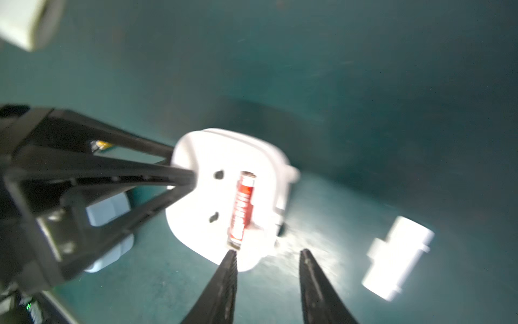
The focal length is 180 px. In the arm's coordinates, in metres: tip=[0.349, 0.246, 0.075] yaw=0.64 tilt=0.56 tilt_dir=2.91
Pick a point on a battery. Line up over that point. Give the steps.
Battery: at (241, 213)
Spot straight below the gripper: (291, 220)
Offset right in the picture ≈ -0.025 m
Offset up in the picture ≈ 0.015 m
Picture right, in the arm's axes = (cos(yaw), sin(yaw)) = (cos(0.64), sin(0.64)) = (0.802, 0.597)
Picture up, in the arm's axes = (-sin(yaw), cos(yaw)) = (-0.597, 0.802)
Move = offset right * picture right + offset up * picture up = -0.025 * (0.802, 0.597) + 0.015 * (-0.597, 0.802) = (-0.029, -0.003) m
Target = tip + move = (0.349, 0.246) + (-0.029, -0.003) = (0.320, 0.243) m
Distance to move = sqrt((-0.029)^2 + (-0.003)^2) = 0.029 m
Lined up before the move (within 0.02 m)? 0.029 >= 0.02, so no
